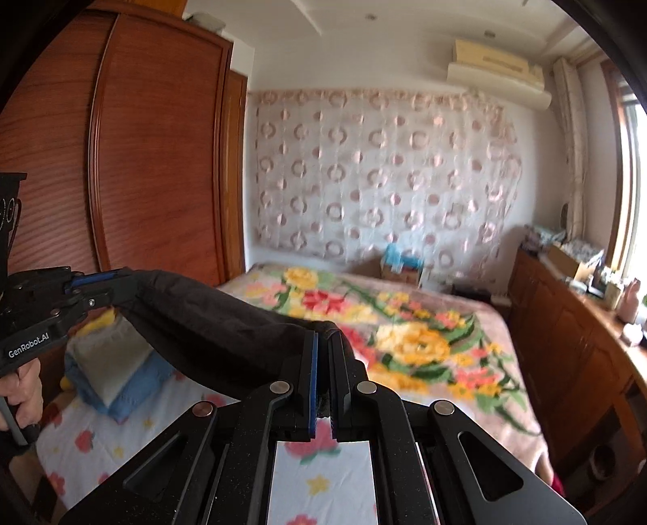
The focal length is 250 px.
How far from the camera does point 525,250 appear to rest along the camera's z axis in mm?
1489

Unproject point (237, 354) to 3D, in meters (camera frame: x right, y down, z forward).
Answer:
(-0.046, 0.042, 0.127)

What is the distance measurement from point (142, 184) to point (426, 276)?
198.4 centimetres

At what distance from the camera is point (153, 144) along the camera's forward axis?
0.707 meters

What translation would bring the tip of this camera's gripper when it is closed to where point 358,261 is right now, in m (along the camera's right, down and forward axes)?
(0.311, -0.174, 2.035)

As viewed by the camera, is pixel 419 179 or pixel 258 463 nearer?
pixel 258 463

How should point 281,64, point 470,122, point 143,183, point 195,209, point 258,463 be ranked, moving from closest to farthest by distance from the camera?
point 258,463 → point 143,183 → point 195,209 → point 470,122 → point 281,64

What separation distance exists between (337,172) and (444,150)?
2.913 ft

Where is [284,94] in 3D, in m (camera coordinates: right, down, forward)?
(-0.336, -1.611, 1.780)

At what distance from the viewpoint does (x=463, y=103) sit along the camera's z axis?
1.369 metres

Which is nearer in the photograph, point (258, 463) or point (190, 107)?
point (258, 463)

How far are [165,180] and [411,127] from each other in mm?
1713

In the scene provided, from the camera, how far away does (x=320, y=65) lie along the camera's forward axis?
62.49 inches

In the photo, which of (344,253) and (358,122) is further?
(344,253)

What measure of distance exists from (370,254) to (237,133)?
140.4cm

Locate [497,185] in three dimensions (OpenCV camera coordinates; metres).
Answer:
(1.364, -0.715, 1.520)

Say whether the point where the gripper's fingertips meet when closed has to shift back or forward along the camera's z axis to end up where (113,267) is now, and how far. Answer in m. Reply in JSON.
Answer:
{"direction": "forward", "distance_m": 0.536}

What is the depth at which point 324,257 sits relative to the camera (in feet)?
7.385

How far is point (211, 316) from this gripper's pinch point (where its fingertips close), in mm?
70

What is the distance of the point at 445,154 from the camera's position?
1.597 metres

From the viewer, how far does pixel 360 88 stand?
1590mm

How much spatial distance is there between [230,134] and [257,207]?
1.126m

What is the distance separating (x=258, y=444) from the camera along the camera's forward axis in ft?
0.174

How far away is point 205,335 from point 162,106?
105.8 cm

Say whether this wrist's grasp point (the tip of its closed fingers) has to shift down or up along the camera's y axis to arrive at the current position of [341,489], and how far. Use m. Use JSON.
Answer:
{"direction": "down", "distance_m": 0.231}

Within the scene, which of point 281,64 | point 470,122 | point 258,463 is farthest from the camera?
point 281,64

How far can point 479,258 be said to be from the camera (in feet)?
5.804
